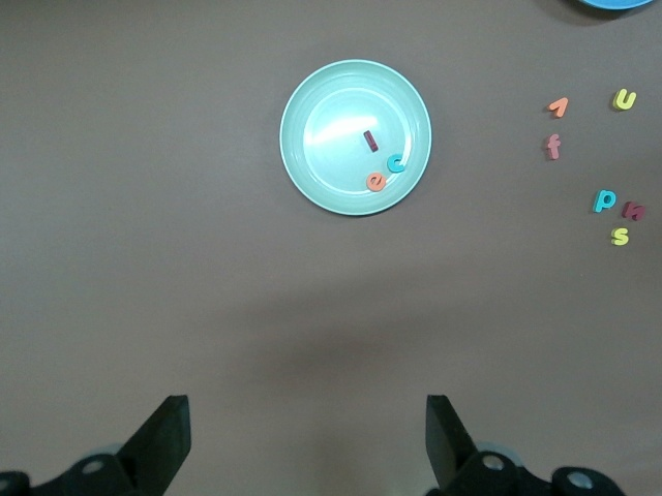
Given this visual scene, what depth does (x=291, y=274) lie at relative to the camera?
0.568m

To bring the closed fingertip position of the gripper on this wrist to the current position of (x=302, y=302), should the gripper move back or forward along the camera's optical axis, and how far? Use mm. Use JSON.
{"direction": "forward", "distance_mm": 410}

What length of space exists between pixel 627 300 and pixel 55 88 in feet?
2.793

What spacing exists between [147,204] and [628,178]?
67.0cm

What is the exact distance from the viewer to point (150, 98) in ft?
1.744

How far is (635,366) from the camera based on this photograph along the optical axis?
0.595m

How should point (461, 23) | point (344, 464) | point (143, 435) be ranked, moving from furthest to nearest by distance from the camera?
1. point (344, 464)
2. point (461, 23)
3. point (143, 435)

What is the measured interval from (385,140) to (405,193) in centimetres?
7.8

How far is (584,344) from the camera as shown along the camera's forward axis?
1.934 feet

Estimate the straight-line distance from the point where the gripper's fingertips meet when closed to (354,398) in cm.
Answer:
46.0

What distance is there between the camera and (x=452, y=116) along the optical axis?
0.543 meters

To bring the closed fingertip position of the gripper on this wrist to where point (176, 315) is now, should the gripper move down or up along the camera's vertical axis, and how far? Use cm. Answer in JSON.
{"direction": "down", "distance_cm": 2.9}

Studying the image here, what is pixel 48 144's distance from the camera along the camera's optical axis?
21.19 inches

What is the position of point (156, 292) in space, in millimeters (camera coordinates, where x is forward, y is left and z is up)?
(569, 253, -58)

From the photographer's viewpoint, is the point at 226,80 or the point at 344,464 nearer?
the point at 226,80

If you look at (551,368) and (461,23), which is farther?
(551,368)

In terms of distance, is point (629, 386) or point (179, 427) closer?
point (179, 427)

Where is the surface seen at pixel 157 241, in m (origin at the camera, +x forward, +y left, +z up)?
(0.559, 0.247, 0.016)

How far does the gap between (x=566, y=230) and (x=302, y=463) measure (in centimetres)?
52.0

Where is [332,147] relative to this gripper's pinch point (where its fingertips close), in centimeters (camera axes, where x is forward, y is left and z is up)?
(37.3, -0.8, 20.3)

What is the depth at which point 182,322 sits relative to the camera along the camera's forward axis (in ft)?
1.890

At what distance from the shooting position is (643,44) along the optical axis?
53.0 centimetres

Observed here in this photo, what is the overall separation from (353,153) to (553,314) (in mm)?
374

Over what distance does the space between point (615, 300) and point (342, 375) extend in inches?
16.31

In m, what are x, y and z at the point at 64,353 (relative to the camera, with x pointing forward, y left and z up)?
(0.580, 0.394, -0.148)

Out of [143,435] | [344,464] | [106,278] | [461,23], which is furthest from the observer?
[344,464]

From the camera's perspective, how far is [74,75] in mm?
526
